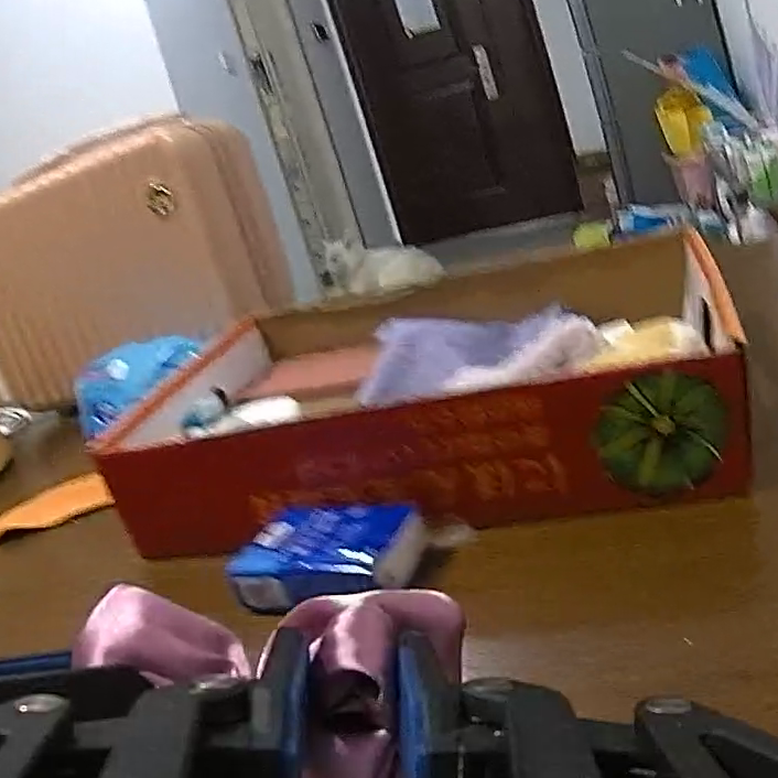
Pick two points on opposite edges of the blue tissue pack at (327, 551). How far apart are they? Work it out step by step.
Real span ≈ 8.7 cm
Edges: (227, 574), (425, 530)
Apparent span = √((425 − 227)² + (574 − 530)²) = 203 px
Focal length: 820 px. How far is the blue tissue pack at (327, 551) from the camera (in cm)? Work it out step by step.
Distance from the camera = focal length × real span ÷ apparent span = 820 × 8.7 ÷ 203 = 35.1 cm
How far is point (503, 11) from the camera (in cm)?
417.4
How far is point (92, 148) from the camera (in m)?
0.733
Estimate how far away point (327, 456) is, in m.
0.371
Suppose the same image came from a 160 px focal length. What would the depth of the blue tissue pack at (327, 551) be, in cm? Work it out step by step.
Distance from the camera = focal length × real span ÷ apparent span = 160 × 8.7 ÷ 203 = 6.9 cm
